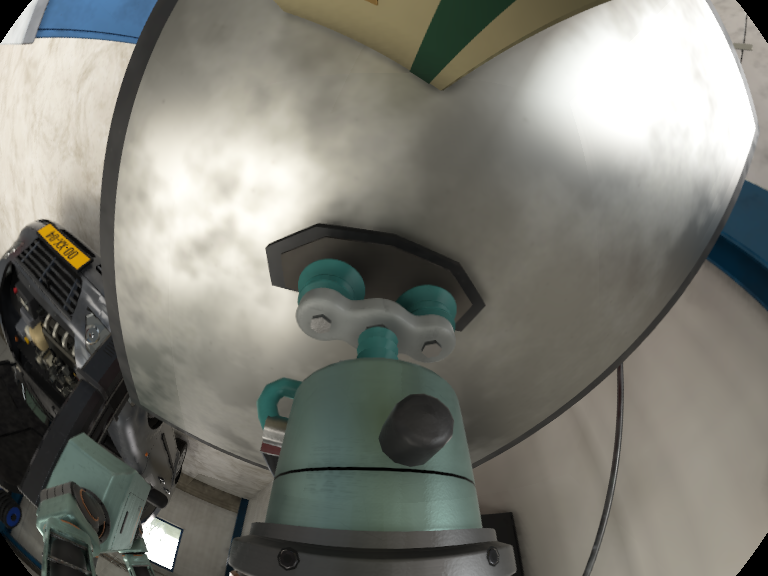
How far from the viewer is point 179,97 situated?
0.310ft

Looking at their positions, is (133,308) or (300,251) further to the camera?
(133,308)

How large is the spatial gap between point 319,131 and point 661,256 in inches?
10.50

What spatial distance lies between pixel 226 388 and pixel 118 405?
2.537 ft

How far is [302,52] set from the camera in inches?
3.58

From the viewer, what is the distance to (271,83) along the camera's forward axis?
0.098 meters

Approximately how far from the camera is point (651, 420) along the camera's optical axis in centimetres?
33.9

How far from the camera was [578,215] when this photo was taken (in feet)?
0.433

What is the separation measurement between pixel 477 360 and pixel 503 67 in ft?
0.621

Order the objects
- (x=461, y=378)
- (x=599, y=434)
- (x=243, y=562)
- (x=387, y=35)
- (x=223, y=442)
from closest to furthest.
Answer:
(x=243, y=562) → (x=387, y=35) → (x=461, y=378) → (x=223, y=442) → (x=599, y=434)

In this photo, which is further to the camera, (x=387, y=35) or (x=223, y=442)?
(x=223, y=442)

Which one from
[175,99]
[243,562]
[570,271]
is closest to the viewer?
[243,562]

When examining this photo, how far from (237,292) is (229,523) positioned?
6626 millimetres

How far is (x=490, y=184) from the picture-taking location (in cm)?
12.6

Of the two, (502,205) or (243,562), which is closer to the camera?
(243,562)

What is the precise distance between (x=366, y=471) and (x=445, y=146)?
13.0cm

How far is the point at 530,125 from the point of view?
0.108 meters

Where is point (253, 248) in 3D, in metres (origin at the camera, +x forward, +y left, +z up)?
(0.145, 0.075, 0.023)

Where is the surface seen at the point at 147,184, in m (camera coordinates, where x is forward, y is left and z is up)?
(0.119, 0.149, 0.065)

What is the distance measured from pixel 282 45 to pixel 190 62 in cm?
5.6

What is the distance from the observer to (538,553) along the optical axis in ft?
1.198

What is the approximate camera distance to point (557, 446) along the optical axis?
530mm

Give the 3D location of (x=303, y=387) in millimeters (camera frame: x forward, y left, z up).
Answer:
(68, 22, -27)
